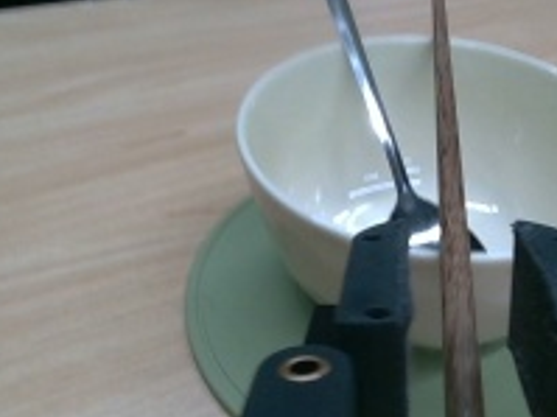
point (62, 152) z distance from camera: 11.8 inches
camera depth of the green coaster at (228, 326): 8.3 inches
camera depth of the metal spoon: 8.6 inches
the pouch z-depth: No pouch in this image
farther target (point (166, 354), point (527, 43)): Point (527, 43)
